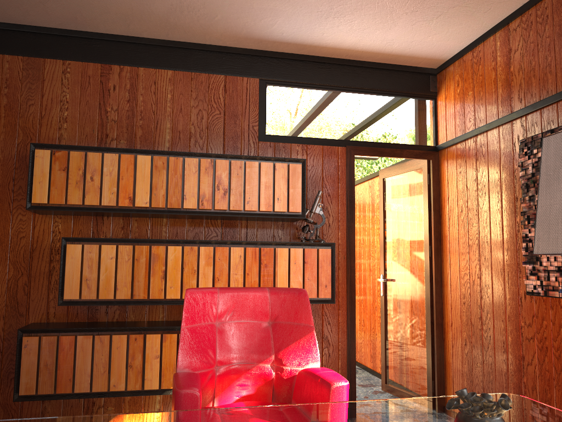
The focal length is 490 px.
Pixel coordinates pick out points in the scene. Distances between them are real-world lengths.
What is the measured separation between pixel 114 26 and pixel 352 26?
1.53 metres

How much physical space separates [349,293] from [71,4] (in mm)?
2560

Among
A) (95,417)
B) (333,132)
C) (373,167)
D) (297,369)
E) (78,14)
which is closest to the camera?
(95,417)

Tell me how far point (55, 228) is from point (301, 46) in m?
2.04

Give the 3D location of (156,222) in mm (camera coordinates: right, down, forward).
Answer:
(-820, 74, 3212)

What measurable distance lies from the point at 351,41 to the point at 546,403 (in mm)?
2479

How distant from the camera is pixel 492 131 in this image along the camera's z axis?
3101mm

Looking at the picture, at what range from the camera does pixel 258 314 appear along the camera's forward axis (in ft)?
7.35

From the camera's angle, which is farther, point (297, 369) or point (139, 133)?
point (139, 133)

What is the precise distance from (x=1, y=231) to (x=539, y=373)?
324 centimetres

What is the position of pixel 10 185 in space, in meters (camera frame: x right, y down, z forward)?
(-1.69, -0.16, 3.04)

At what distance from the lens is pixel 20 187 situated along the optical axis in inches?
120

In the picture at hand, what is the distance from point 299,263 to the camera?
10.1 ft

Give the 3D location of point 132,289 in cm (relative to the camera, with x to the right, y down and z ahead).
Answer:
(-87, 46, 286)

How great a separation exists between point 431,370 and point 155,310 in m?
2.05

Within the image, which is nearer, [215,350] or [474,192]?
[215,350]

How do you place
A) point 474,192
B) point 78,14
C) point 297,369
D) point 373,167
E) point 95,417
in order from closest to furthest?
point 95,417, point 297,369, point 78,14, point 474,192, point 373,167

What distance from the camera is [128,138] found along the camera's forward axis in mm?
3228

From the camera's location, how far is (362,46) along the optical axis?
134 inches

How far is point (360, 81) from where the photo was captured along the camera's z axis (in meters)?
3.64

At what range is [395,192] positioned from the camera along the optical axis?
4133mm

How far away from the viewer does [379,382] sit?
445 cm

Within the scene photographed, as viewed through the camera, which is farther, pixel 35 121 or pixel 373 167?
pixel 373 167
